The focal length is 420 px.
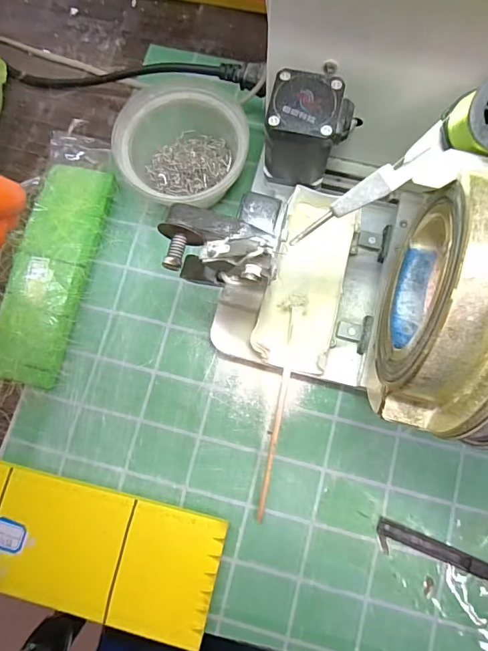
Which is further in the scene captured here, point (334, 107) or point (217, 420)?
point (217, 420)

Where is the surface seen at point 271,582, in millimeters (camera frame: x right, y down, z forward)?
(20, 182, 295)

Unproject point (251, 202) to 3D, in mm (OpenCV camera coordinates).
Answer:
(4, -64, 217)

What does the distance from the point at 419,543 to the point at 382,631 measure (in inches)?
2.50

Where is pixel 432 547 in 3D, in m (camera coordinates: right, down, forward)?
(0.134, 0.158, 0.296)

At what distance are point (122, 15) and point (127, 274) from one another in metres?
0.257

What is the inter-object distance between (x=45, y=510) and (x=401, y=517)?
0.255 m

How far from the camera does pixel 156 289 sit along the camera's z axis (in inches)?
13.40

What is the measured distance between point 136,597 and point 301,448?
0.152m

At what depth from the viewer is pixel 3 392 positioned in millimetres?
323

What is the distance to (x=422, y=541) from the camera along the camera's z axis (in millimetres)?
297

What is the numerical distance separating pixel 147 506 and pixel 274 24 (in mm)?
318

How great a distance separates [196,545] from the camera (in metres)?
0.289

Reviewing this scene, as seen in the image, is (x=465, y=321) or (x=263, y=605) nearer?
(x=465, y=321)

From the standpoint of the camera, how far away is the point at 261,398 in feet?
1.055

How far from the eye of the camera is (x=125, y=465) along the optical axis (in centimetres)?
31.5

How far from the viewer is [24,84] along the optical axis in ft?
1.244

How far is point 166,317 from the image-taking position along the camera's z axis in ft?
1.096

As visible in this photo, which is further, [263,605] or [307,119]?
[263,605]

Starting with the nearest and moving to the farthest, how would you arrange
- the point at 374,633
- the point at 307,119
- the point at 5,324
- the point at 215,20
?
the point at 307,119 < the point at 374,633 < the point at 5,324 < the point at 215,20

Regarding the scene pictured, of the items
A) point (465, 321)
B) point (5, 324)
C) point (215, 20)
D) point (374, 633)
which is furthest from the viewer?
point (215, 20)

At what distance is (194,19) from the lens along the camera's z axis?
39.1 cm

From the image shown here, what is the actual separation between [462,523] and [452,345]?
0.737 feet
